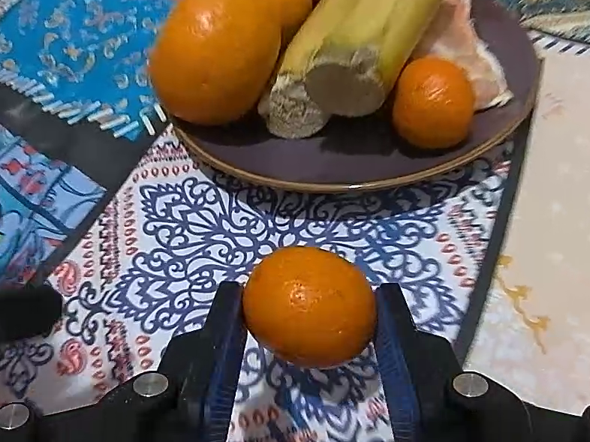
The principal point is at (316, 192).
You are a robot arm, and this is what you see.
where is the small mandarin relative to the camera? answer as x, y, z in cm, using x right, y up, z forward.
[4.8, 3.1, 16.8]
